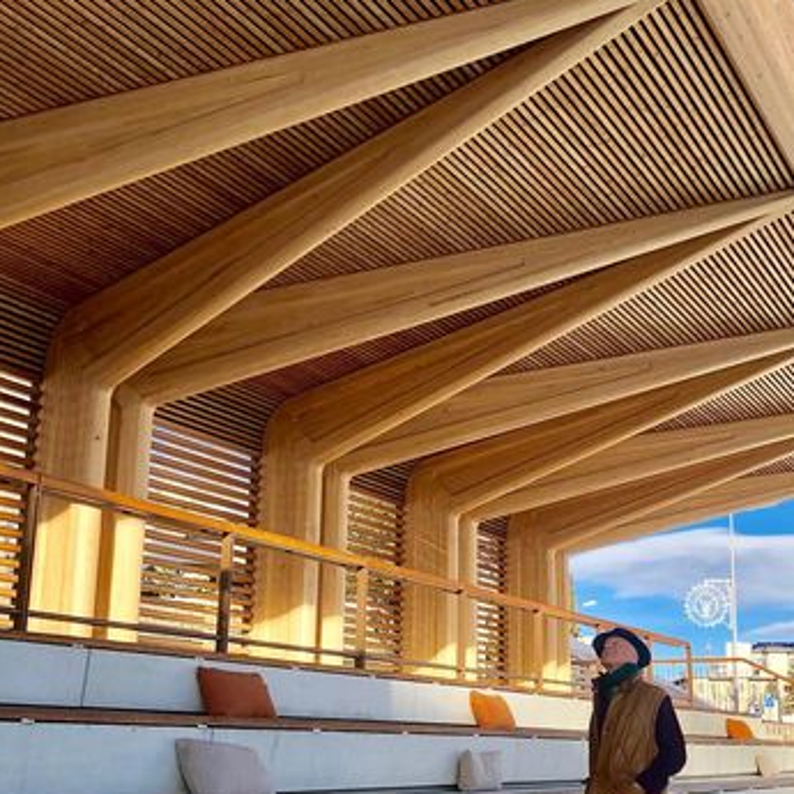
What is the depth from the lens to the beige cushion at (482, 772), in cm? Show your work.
Opposite edges: (456, 771), (502, 772)
Real size across the view ~ 30.3 cm
Apparent size = sqrt((502 - 456)**2 + (772 - 771)**2) = 46 px
Focal length ~ 1080 px
Distance from the camera = focal length * real size / apparent size = 1080 * 30.3 / 46 = 711.4 cm
